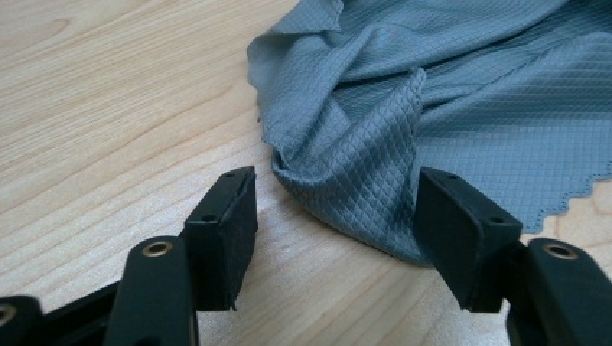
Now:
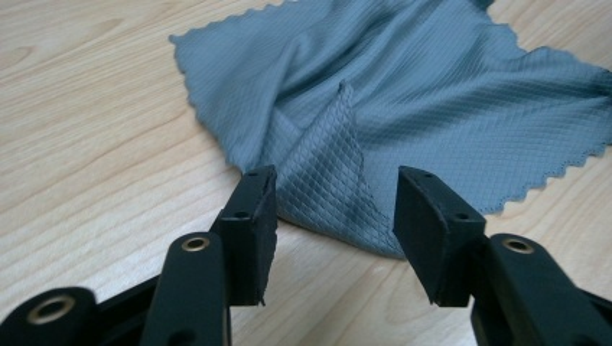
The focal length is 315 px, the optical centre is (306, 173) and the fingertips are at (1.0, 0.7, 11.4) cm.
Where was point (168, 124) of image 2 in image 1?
[214, 100]
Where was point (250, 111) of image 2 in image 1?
[302, 95]
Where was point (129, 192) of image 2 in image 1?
[174, 173]
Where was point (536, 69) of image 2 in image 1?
out of view
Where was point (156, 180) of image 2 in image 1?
[203, 161]
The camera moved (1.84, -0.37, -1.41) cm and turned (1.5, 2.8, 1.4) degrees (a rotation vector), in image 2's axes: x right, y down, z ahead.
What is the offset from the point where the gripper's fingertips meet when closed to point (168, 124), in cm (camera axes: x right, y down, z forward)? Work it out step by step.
Same point in image 1: (214, 100)
Lens distortion: small
Corrected for the turn = (214, 100) rotated by (-1.5, -2.8, -1.4) degrees = (196, 110)
Parallax in x = 196 - 168 = 28 px
Pixels from centre = 196 - 306 = -110 px
Depth = (focal length * move right - pixels from centre * move ahead) / parallax = (315 * 1.84 - (-110) * (-1.41)) / 28 = (579.6 - 155.1) / 28 = 424.5 / 28 = 15.2 cm
Right of the camera = (x - centre x) * depth / focal length = (168 - 306) * 15.2 / 315 = -6.7 cm
Down from the camera = (y - centre y) * depth / focal length = (124 - 173) * 15.2 / 315 = -2.4 cm
Offset = (right, down, depth) - fingertips = (-6.7, -2.4, 15.2) - (1.0, 0.7, 11.4) = (-7.7, -3.1, 3.8) cm
Between the fingers? no
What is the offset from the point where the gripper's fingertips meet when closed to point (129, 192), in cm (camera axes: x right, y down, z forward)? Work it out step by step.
Same point in image 1: (174, 173)
Lens distortion: small
Corrected for the turn = (174, 173) rotated by (-1.5, -2.8, -1.4) degrees = (156, 185)
Parallax in x = 156 - 129 = 27 px
Pixels from centre = 156 - 306 = -150 px
Depth = (focal length * move right - pixels from centre * move ahead) / parallax = (315 * 1.84 - (-150) * (-1.41)) / 27 = (579.6 - 211.5) / 27 = 368.1 / 27 = 13.6 cm
Right of the camera = (x - centre x) * depth / focal length = (129 - 306) * 13.6 / 315 = -7.6 cm
Down from the camera = (y - centre y) * depth / focal length = (192 - 173) * 13.6 / 315 = 0.8 cm
Offset = (right, down, depth) - fingertips = (-7.6, 0.8, 13.6) - (1.0, 0.7, 11.4) = (-8.6, 0.1, 2.2) cm
Between the fingers? no
